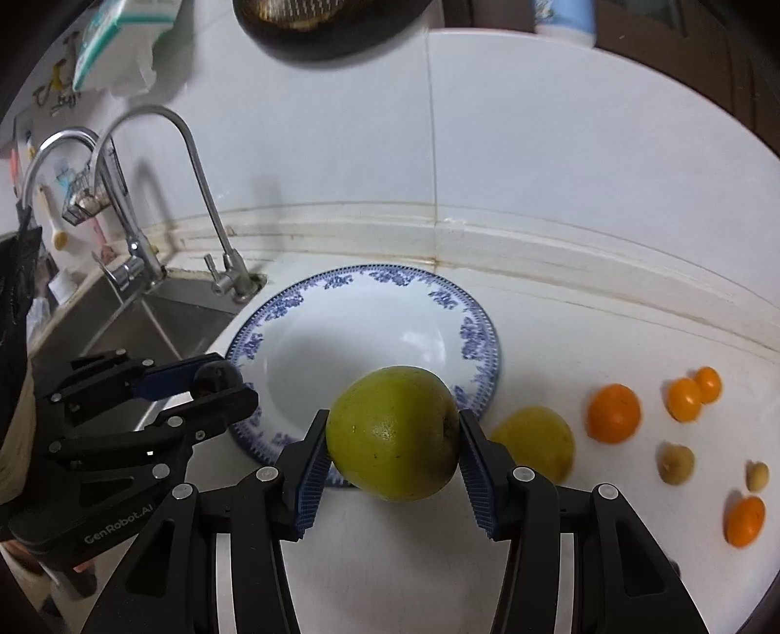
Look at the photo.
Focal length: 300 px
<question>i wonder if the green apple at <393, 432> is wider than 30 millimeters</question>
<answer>yes</answer>
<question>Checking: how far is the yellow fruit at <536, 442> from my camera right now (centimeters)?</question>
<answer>12.7 centimeters</answer>
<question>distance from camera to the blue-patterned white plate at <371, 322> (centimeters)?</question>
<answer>25.2 centimeters</answer>
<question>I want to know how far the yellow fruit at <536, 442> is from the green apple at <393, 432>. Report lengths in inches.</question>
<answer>3.2 inches</answer>
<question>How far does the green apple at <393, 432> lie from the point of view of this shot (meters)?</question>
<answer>0.088 meters</answer>
